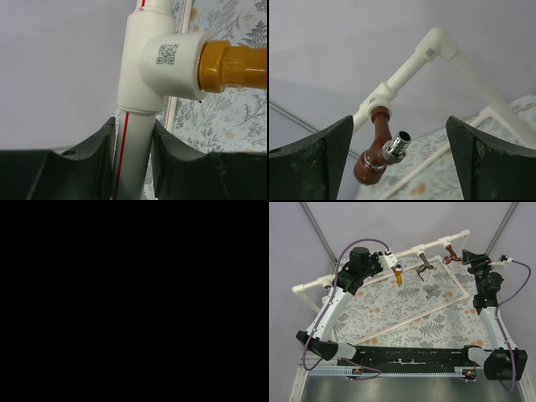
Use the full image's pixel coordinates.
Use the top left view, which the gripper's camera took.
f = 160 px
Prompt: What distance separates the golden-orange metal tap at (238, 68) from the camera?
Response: 75 millimetres

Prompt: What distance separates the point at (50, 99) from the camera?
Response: 522 millimetres

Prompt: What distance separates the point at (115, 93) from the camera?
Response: 677 millimetres

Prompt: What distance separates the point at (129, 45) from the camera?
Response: 108 millimetres

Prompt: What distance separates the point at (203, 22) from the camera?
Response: 475 millimetres

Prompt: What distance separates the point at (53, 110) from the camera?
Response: 549 millimetres

